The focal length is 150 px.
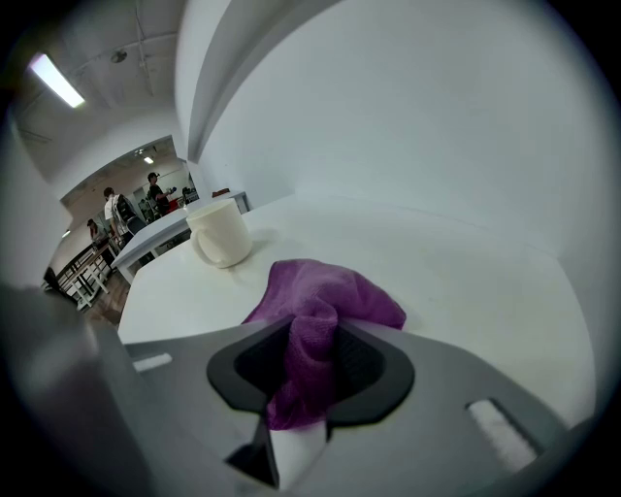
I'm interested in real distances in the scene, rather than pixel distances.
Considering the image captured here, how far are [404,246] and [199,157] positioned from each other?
2.687m

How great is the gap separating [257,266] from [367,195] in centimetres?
30.0

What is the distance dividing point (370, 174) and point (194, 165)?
3.265 meters

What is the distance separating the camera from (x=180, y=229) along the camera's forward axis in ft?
2.334

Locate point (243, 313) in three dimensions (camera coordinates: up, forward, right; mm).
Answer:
(-75, 143, -78)

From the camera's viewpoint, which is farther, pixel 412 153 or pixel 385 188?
pixel 385 188

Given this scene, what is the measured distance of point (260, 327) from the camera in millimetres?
82

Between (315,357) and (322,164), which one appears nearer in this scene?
(315,357)

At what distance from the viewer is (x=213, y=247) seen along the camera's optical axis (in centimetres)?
18.6

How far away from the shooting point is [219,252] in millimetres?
192

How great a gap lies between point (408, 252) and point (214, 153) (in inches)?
62.60

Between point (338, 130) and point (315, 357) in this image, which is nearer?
point (315, 357)

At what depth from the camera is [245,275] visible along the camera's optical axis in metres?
0.194

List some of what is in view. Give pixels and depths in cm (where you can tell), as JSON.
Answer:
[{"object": "cup", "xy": [221, 234], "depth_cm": 18.3}, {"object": "worktop", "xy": [466, 282]}, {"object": "purple cloth", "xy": [325, 296]}]

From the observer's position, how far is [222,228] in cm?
18.2

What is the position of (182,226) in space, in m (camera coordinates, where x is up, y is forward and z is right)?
(0.112, 0.716, -0.802)

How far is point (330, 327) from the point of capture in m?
0.088

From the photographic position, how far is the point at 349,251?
20.4cm
